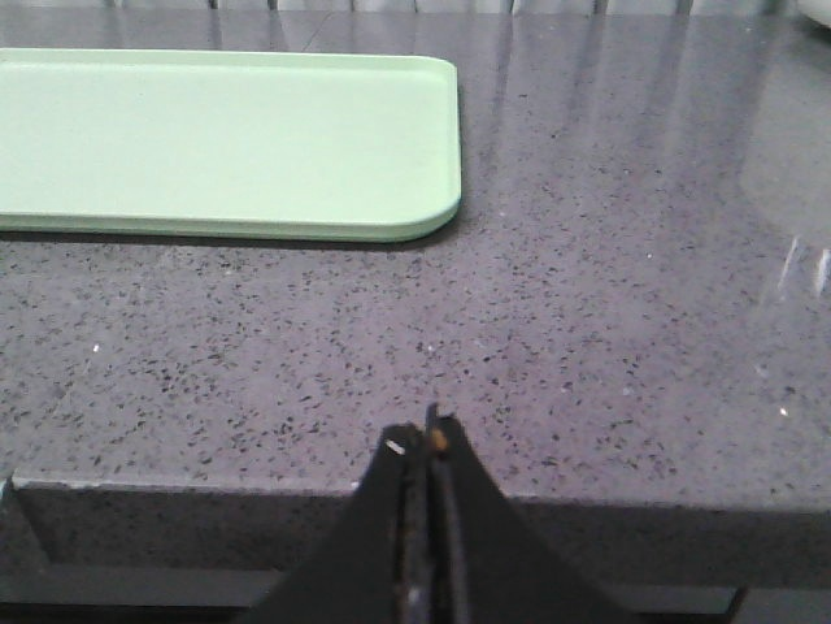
**Along the direction of approach, how far does the light-green tray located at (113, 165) lie ahead of the tips? Roughly is fine. Don't use digits.**
twenty-five centimetres

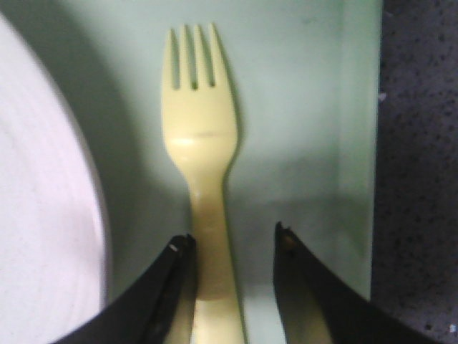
**Along the direction of approach, how far does the cream-white plate located at (53, 247) lie ahead of the tips? Roughly is fine. Don't use digits.**
two centimetres

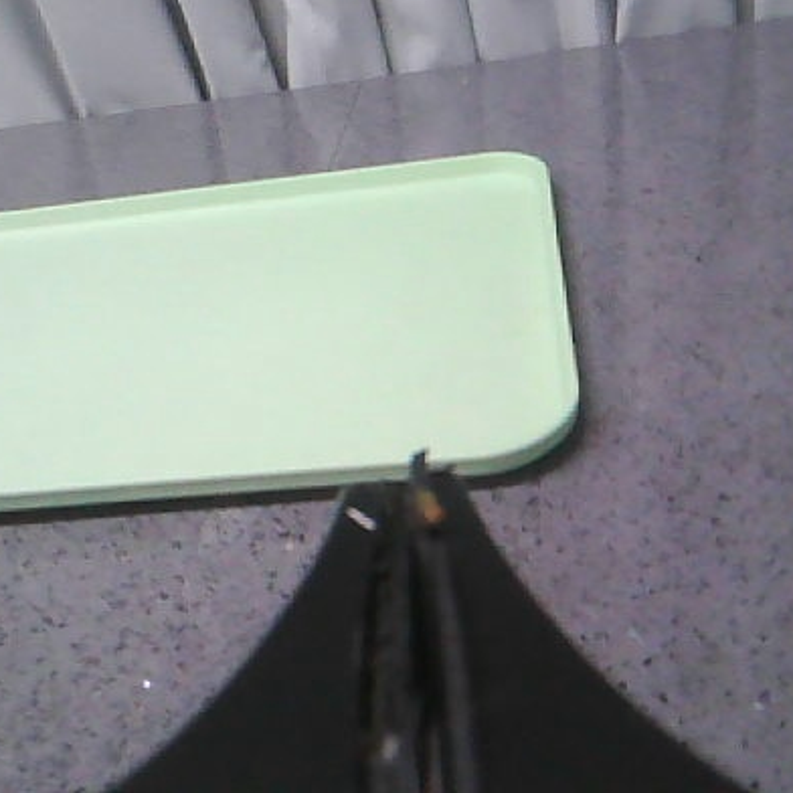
**Along the direction of approach, how far does the light-green tray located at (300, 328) lie ahead of the tips? Roughly is fine. Don't use digits.**
thirty centimetres

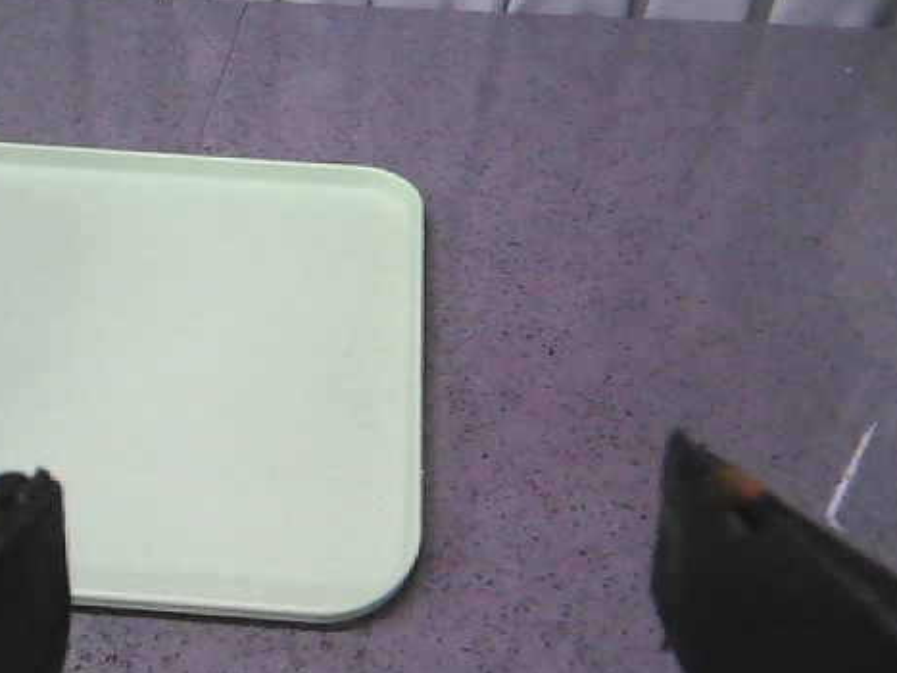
**Along the direction of approach, how far does the light-green tray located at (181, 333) lie ahead of the tips? Roughly is fine. Don't use digits.**
twenty-nine centimetres

